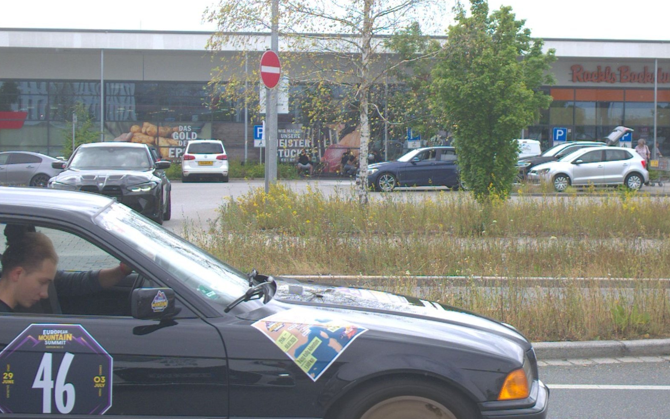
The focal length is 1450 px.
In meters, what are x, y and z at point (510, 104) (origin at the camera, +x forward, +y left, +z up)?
(28.76, -3.48, 2.07)

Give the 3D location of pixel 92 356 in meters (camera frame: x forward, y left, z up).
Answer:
(5.62, 0.94, -0.56)

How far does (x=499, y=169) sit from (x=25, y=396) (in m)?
24.3

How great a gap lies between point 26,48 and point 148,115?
680cm

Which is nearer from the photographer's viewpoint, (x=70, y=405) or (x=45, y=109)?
(x=70, y=405)

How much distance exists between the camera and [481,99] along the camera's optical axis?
2875cm

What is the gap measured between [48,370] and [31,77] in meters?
63.9

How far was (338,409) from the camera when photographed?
573cm

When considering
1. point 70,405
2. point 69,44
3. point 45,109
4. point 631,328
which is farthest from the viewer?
point 45,109

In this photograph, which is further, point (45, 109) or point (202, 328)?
point (45, 109)

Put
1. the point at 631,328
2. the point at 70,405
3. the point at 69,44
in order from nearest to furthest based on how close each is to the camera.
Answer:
the point at 70,405, the point at 631,328, the point at 69,44

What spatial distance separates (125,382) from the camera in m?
5.63

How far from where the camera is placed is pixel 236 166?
57716 mm

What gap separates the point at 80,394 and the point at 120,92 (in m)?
63.8

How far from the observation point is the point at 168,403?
5.62 meters

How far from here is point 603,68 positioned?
7156 centimetres

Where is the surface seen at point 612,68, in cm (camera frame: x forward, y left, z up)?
(7157, -1372, 691)

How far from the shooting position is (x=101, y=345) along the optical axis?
18.4ft

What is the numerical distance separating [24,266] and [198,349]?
78 centimetres

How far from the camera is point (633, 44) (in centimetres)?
6698

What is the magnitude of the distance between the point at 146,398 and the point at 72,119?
63.9m

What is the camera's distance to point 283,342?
19.2 feet
